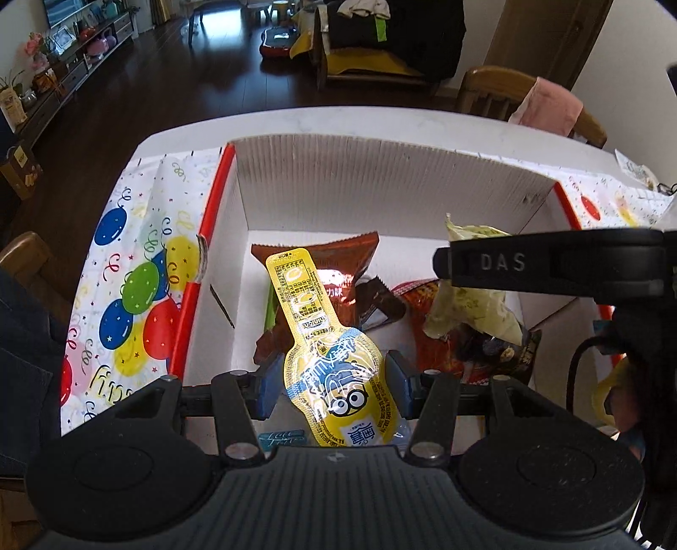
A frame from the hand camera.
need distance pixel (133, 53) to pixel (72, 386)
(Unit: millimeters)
3664 mm
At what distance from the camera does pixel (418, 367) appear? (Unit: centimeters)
23.5 cm
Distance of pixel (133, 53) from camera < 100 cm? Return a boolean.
false
